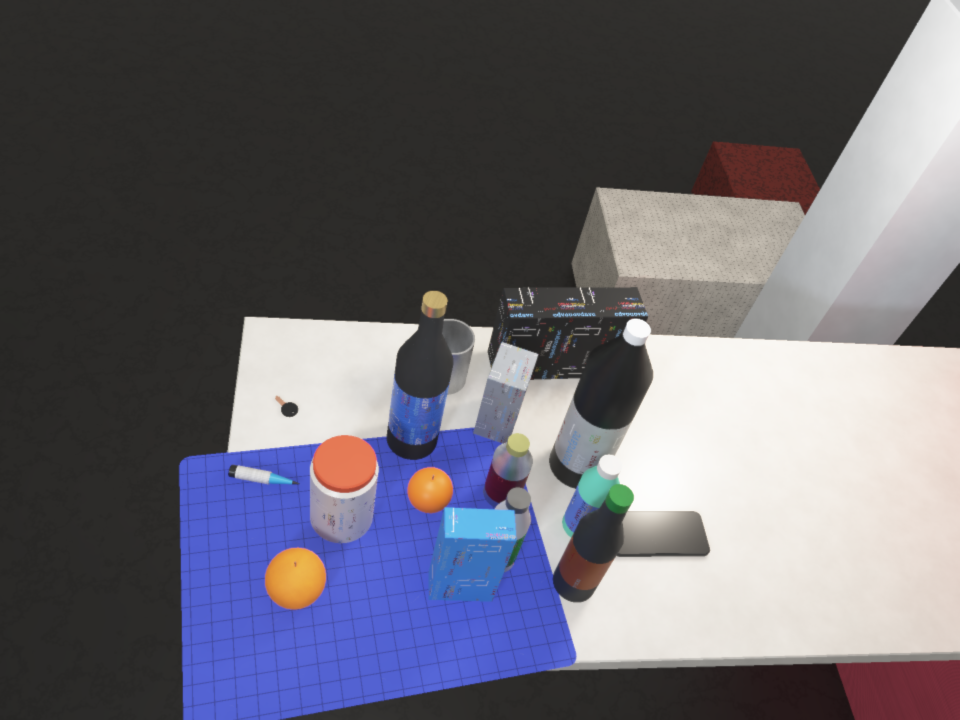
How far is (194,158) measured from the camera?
279.0 centimetres

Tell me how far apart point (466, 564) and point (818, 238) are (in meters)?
1.30

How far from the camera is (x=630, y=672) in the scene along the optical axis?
191.4 centimetres

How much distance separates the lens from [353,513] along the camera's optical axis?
1080 mm

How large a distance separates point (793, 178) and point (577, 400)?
80.84 inches

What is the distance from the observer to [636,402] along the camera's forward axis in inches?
43.38

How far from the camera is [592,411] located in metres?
1.12

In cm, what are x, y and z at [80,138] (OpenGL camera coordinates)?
(-130.0, 72.1, -276.6)

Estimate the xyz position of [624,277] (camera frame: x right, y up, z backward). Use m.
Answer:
(0.388, 0.222, -2.285)

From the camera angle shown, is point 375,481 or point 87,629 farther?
point 87,629

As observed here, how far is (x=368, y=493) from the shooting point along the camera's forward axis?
1.07m

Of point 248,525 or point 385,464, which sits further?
point 385,464

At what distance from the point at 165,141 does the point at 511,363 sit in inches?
81.84

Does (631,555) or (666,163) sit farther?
(666,163)

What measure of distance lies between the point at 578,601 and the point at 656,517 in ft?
0.61

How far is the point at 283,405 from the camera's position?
126.3cm

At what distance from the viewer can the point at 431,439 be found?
1.22 meters
